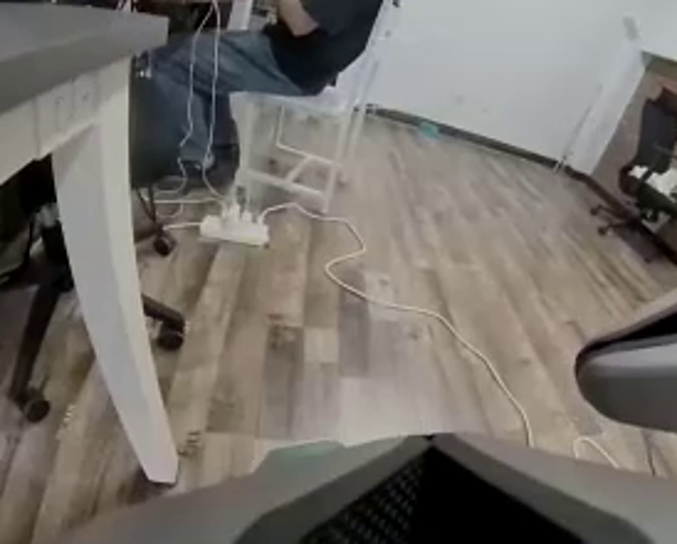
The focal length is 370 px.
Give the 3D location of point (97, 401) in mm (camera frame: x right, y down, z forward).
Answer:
(-515, 272, 735)

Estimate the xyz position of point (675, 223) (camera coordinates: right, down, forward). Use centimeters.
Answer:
(244.2, -33.8, 202.5)

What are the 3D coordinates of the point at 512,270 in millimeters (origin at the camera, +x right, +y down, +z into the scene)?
(736, -1, 1465)

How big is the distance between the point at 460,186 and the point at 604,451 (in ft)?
5.255

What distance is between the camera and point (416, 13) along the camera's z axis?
2.304 m

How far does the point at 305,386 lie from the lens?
0.876m

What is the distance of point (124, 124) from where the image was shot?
29.7 centimetres

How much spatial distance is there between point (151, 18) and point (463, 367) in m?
1.020

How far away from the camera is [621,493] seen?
0.055 m

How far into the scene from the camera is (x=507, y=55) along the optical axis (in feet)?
8.018

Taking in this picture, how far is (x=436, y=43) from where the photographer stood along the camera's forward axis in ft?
7.976

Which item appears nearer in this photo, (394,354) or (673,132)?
(394,354)

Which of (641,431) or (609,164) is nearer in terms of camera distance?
(641,431)

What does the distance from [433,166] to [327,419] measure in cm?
180.9

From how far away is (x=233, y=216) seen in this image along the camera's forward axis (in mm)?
1215

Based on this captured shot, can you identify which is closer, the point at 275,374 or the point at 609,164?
the point at 275,374

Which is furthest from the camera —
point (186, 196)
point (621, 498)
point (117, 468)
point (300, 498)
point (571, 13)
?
point (571, 13)

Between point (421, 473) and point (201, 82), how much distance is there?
1328mm

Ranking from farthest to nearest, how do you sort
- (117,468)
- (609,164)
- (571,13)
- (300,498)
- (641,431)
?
(609,164)
(571,13)
(641,431)
(117,468)
(300,498)

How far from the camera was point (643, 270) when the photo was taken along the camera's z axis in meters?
1.807

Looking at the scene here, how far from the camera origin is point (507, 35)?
234.8 cm

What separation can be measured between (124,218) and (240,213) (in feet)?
3.020

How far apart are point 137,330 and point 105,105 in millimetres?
257
